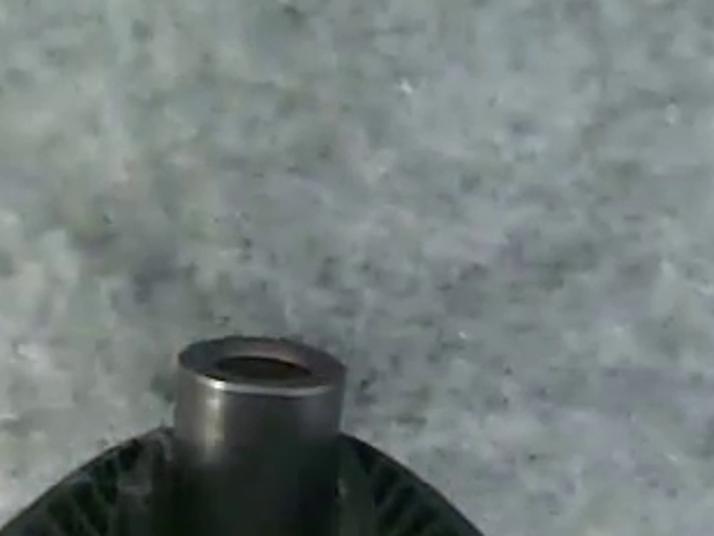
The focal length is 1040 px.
Q: how far apart the point at (435, 435) and the sleeve at pixel (246, 527)
Report lengths in mm.
A: Around 31 mm, point to point.
Q: Depth of the sleeve at pixel (246, 527) from the viewer? Report lengths in mm.
A: The depth is 109 mm.
Q: Can you tell how far the point at (608, 460) is from the camera? Report lengths in mm.
A: Roughly 131 mm from the viewpoint.
Q: Could you work out the distance between the point at (313, 502) and the point at (229, 444)? Report lengths in mm.
A: They're about 12 mm apart.
Q: Please tell me the depth of the point at (313, 502) as seen from the camera. Report lengths in mm.
A: Estimated at 112 mm.
